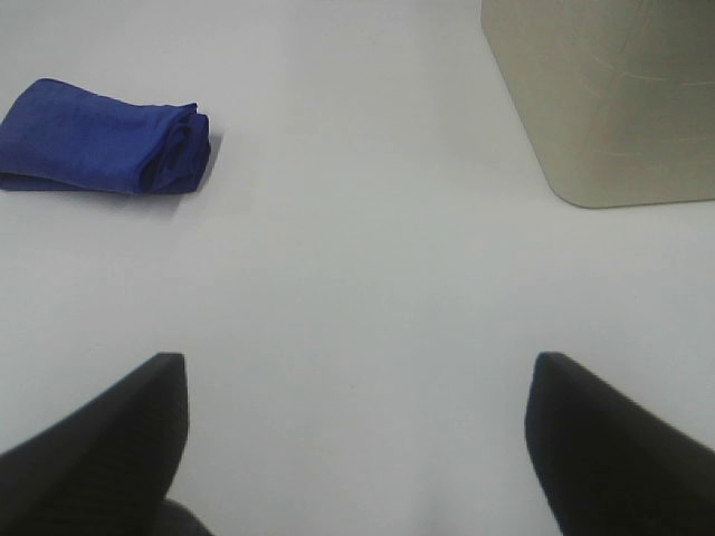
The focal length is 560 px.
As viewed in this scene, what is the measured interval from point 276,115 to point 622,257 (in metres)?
0.33

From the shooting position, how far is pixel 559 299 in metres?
0.41

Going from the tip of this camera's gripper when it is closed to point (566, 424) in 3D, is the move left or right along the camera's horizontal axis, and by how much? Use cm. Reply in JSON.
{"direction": "right", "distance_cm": 3.8}

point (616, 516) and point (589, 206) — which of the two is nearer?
point (616, 516)

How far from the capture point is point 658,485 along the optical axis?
74 mm

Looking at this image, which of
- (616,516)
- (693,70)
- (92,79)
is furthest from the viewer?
(92,79)

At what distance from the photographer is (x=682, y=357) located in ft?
1.24

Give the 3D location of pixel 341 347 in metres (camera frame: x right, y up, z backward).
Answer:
(-0.011, -0.069, -0.388)

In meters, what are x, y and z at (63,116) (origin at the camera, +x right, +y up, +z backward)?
(-0.245, 0.110, -0.469)

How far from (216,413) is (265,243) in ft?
0.45

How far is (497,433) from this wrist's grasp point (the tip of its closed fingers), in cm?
26.2

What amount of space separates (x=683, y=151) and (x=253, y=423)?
1.143ft

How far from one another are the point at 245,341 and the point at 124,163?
0.564ft

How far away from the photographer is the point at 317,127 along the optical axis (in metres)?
0.53

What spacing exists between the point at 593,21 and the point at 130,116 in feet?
1.17

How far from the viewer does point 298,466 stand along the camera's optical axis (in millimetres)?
341

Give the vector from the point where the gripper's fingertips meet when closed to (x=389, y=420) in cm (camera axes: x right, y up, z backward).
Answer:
(2.0, -7.8, -23.7)

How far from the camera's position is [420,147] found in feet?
1.67

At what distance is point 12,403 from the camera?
1.197 feet

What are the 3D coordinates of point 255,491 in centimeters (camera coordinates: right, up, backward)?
(-6.0, -14.3, -33.2)

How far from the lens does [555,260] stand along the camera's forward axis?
0.43 metres

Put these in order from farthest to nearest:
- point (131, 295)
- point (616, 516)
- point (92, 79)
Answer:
point (92, 79) → point (131, 295) → point (616, 516)

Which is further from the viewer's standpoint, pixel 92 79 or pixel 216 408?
pixel 92 79

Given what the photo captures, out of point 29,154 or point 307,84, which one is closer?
point 29,154

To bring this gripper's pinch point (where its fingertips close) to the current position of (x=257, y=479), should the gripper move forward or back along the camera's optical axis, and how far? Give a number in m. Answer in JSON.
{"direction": "forward", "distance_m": 0.216}

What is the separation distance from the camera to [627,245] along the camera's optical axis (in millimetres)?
438

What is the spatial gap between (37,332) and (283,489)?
20.8 centimetres
